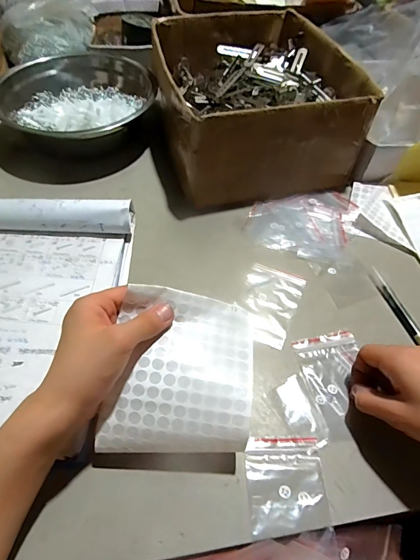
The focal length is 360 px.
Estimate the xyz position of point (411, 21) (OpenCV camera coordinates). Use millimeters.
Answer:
(271, -345, 547)

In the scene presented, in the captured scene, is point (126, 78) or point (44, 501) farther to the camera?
point (126, 78)

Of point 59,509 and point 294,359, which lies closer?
point 59,509

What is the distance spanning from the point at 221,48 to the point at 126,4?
31.6 centimetres

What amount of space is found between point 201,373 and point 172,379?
2.5 cm

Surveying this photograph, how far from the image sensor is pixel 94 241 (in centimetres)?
45.8

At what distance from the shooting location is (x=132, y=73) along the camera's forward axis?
0.595 metres

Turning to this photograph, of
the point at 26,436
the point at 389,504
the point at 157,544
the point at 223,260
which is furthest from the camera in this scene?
the point at 223,260

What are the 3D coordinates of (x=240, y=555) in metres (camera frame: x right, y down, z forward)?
(0.027, 0.246, 0.300)

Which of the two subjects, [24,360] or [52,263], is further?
[52,263]

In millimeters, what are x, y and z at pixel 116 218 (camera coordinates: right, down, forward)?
(-117, -74, 451)

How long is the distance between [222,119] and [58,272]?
26.2cm

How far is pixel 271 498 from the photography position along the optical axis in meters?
0.291

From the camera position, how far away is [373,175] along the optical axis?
0.554 meters

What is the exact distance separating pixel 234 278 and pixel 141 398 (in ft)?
0.682

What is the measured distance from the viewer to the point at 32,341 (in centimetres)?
36.7

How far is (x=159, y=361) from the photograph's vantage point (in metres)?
0.299

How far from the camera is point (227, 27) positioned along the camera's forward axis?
645 mm

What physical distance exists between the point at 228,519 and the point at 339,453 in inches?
4.60

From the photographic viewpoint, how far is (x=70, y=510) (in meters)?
0.273

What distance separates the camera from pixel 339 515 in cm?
29.0

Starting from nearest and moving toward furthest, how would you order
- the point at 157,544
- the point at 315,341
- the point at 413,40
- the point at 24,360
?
the point at 157,544, the point at 24,360, the point at 315,341, the point at 413,40

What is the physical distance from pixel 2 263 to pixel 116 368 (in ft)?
0.841
